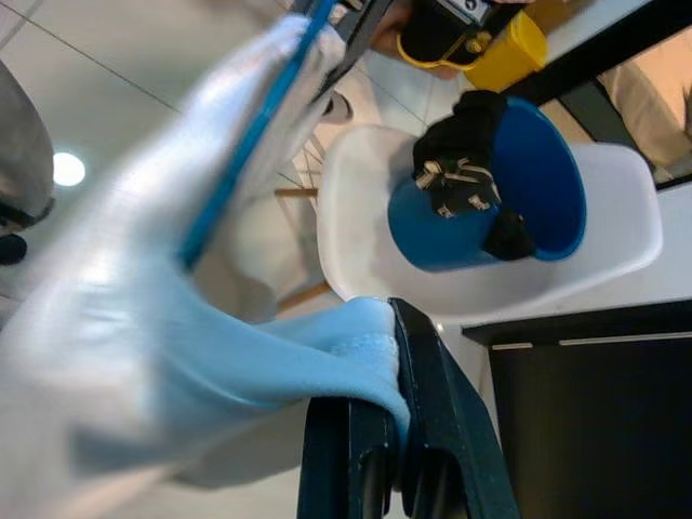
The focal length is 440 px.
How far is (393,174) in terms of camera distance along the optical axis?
0.828 m

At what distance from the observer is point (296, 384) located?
0.238 feet

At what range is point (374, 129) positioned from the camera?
0.796 metres

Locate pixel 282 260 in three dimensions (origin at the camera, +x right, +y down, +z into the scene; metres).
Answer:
(-0.152, 0.020, 1.012)

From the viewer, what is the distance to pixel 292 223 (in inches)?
40.89

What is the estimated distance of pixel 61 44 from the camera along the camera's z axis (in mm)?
910

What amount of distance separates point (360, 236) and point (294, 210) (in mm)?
313

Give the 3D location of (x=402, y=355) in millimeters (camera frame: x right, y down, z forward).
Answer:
(10, 19, 79)

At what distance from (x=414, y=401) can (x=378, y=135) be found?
768 mm

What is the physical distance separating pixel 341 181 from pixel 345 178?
1.2 cm

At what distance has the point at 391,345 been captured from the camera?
0.082 meters

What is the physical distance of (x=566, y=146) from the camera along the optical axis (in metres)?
0.759

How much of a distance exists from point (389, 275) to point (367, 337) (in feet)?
2.373

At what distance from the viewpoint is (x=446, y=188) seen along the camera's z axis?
66.5 centimetres

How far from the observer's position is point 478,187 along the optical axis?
24.76 inches

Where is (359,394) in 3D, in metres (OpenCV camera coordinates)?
(0.002, 0.022, 0.068)
